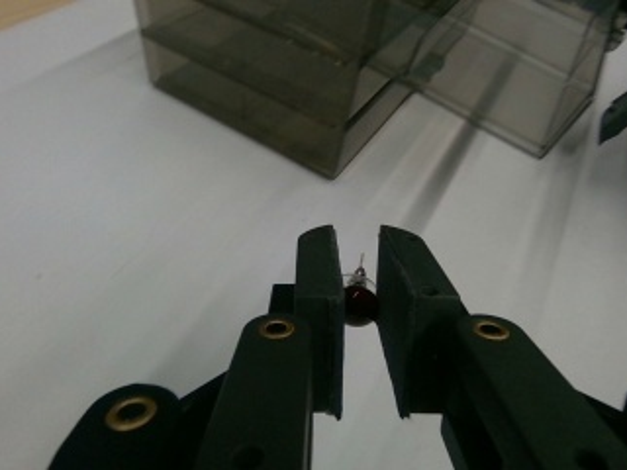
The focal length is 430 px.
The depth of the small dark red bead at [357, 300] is 9.8 cm.
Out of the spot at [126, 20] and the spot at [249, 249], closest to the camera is the spot at [249, 249].
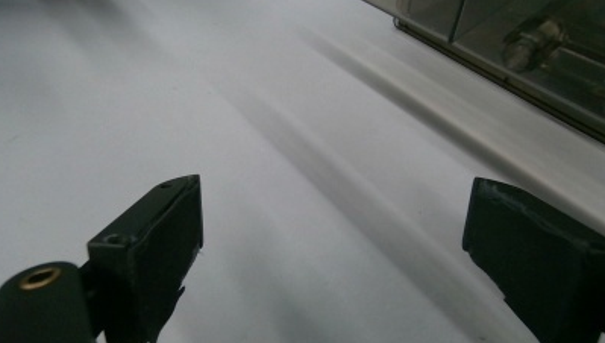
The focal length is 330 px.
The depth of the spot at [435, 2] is 18.6 cm.
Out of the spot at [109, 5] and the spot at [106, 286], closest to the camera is the spot at [106, 286].
